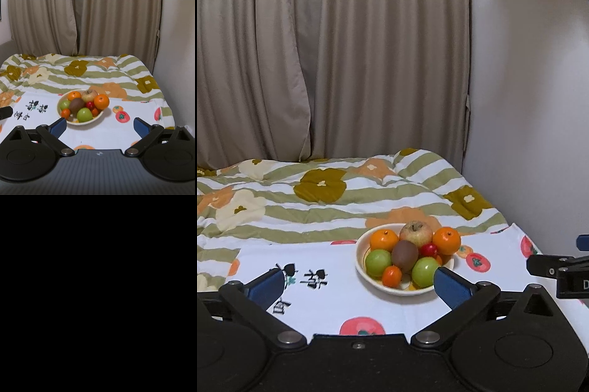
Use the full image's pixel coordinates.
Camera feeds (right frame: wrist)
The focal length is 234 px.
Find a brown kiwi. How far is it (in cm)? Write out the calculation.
Location: (405, 255)
Edge pixels: (392, 250), (415, 262)
Size in pixels = √((415 − 392)² + (262 − 250)²) = 26 px
True size ≈ 4.7 cm
Distance from the camera = focal length × true size / size in pixels = 234 × 4.7 / 26 = 42.3 cm
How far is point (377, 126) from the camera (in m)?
1.38
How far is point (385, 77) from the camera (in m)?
1.21
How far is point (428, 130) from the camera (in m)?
1.44
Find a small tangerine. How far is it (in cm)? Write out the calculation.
Location: (392, 276)
Edge pixels: (389, 287), (395, 265)
Size in pixels = √((395 − 389)² + (287 − 265)²) = 23 px
True size ≈ 3.8 cm
Distance from the camera = focal length × true size / size in pixels = 234 × 3.8 / 23 = 38.7 cm
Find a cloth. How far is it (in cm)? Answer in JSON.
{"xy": [331, 300], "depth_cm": 39.5}
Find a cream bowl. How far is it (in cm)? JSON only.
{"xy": [362, 271], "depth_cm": 40.8}
